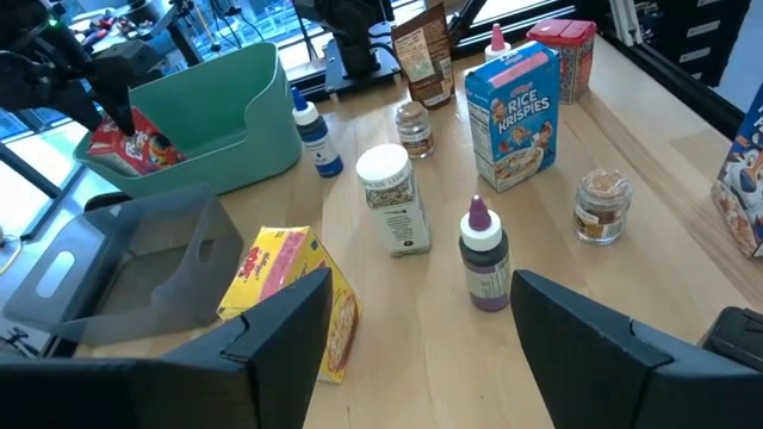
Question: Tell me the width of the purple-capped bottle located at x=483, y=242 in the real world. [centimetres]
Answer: 3.2 cm

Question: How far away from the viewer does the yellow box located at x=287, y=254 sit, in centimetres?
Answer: 25.9 cm

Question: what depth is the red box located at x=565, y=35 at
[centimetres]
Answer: 42.7 cm

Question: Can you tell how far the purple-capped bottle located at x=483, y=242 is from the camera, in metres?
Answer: 0.263 m

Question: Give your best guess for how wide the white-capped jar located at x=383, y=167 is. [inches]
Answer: 1.7 in

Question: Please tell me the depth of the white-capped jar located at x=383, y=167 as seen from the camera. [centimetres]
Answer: 31.8 cm

